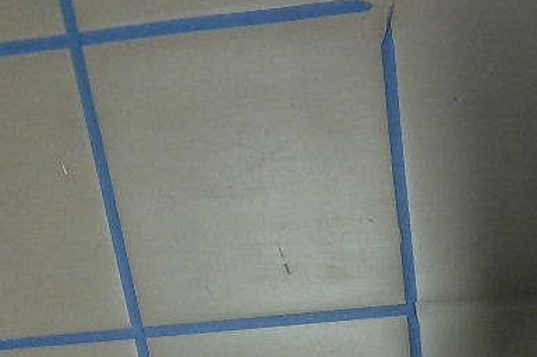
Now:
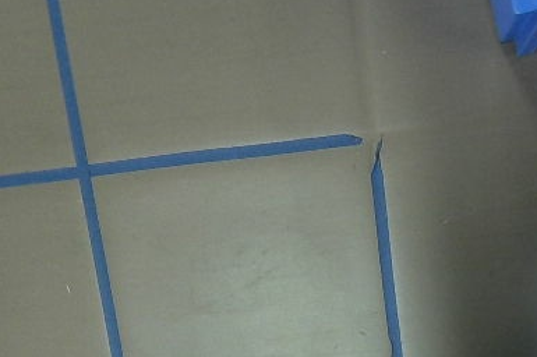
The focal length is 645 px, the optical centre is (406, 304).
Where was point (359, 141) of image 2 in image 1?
[368, 7]
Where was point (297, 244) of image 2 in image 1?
[302, 123]
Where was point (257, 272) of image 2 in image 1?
[260, 153]
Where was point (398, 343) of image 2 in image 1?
[408, 231]
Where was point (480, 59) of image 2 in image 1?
out of view
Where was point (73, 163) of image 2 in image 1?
[62, 31]
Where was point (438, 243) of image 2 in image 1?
[453, 123]
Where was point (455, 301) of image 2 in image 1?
[469, 187]
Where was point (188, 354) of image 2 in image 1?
[191, 241]
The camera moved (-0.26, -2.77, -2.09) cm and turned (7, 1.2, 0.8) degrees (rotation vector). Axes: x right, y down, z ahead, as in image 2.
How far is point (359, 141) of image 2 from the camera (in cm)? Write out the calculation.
Match in image 1: (368, 7)
Lens distortion: small
With the camera's turn undone = (368, 7) rotated by (-7, -1.2, -0.8) degrees = (353, 98)
Disparity in y = 98 − 141 = -43 px
Pixels from centre = 98 − 304 = -206 px
Depth = (focal length × move down − pixels from centre × move ahead) / disparity = (645 × (-2.77) − (-206) × (-2.09)) / (-43) = (-1786.65 − 430.54) / (-43) = -2217.19 / (-43) = 51.6 cm
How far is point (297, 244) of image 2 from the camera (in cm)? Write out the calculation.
Match in image 1: (302, 123)
Lens distortion: small
With the camera's turn undone = (302, 123) rotated by (-7, -1.2, -0.8) degrees = (289, 207)
Disparity in y = 207 − 244 = -37 px
Pixels from centre = 207 − 304 = -97 px
Depth = (focal length × move down − pixels from centre × move ahead) / disparity = (645 × (-2.77) − (-97) × (-2.09)) / (-37) = (-1786.65 − 202.73) / (-37) = -1989.38 / (-37) = 53.8 cm
